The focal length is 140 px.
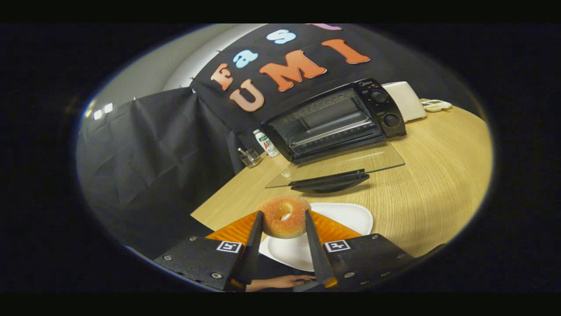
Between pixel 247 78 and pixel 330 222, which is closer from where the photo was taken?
pixel 330 222

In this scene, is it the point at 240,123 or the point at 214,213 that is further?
the point at 240,123

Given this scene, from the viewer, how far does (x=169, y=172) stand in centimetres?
74.6

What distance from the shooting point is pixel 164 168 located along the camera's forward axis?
0.719m

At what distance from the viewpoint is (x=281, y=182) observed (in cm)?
41.2

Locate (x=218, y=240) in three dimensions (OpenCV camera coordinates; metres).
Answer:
(-0.043, 0.057, 0.072)

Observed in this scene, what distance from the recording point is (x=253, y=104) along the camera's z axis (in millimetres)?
1048

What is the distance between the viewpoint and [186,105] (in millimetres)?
987

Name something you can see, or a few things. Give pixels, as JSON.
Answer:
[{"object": "wooden table", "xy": [430, 184]}]

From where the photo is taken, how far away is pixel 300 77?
774 mm

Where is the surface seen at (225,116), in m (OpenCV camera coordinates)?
(-0.564, -0.516, 1.228)

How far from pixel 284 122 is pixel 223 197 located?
0.447m

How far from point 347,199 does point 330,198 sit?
3.4 centimetres

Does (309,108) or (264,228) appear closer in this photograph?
(264,228)

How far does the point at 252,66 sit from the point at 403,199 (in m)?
1.185

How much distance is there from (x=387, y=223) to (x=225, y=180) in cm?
118.0

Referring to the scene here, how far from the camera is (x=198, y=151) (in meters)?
0.987

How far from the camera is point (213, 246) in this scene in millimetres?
65
